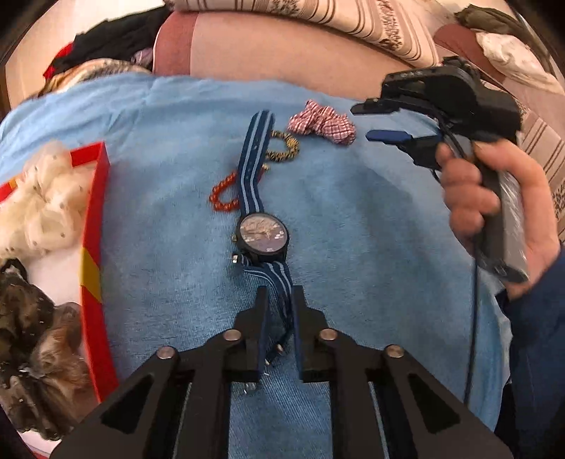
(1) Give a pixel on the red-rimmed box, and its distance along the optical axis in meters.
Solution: (95, 225), 0.11 meters
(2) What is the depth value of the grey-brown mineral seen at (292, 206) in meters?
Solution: can't see any grey-brown mineral
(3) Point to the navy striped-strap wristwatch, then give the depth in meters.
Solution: (263, 237), 0.13 meters
